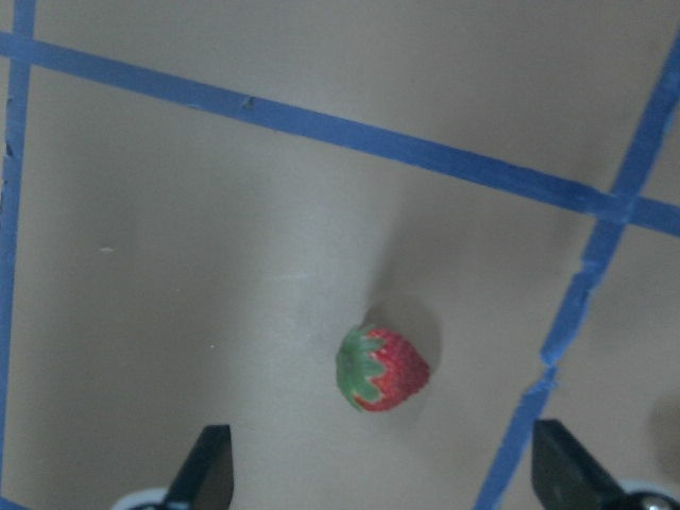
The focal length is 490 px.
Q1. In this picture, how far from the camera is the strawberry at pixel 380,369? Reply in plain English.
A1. Somewhere near 0.17 meters.

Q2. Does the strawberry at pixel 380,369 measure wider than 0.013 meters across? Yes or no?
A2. Yes.

